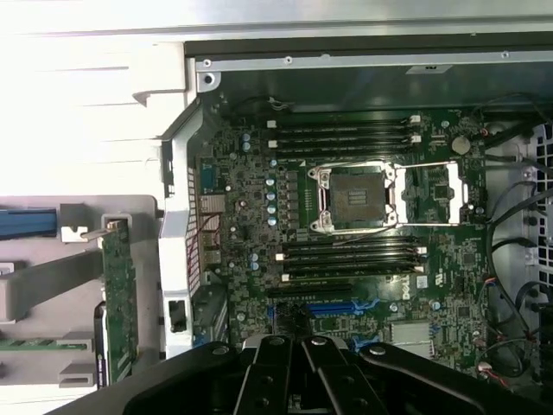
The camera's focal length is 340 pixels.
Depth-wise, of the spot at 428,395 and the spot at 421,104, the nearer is the spot at 428,395.
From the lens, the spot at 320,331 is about 36 centimetres away.
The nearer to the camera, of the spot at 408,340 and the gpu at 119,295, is the gpu at 119,295.
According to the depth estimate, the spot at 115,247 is 31 centimetres from the camera.
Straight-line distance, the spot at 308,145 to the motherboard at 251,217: 10 centimetres.
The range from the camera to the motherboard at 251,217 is 36 centimetres.
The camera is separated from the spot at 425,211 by 36 centimetres.
